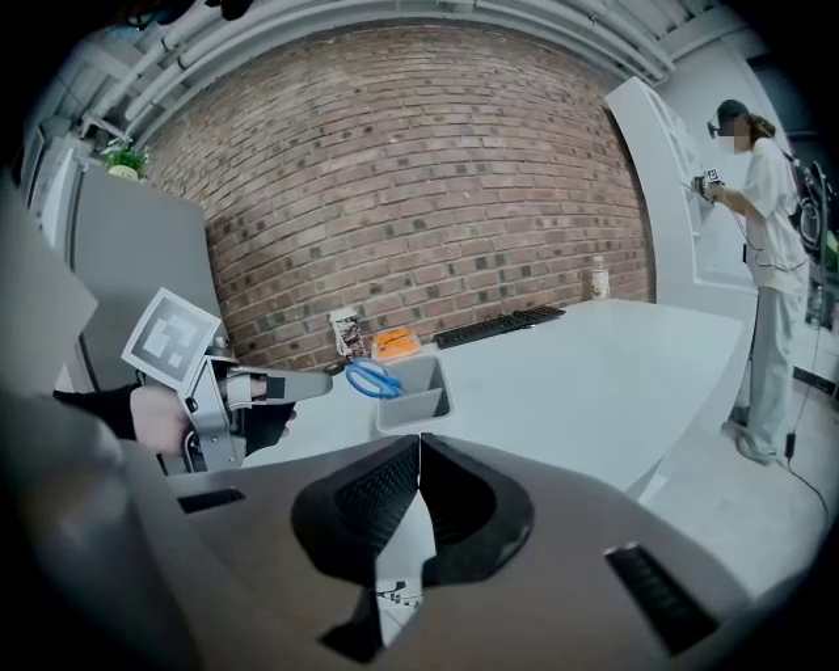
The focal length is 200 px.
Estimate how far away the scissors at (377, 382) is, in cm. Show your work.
Actual span ≈ 7.6 cm
Edge pixels: (350, 364), (397, 396)
Span in the image = sqrt((397 - 350)^2 + (396 - 364)^2) = 57 px
Distance = focal length * actual span / span in the image = 200 * 7.6 / 57 = 26.7 cm
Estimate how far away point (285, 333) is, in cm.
64.2
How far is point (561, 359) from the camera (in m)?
0.351
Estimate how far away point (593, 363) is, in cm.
30.1
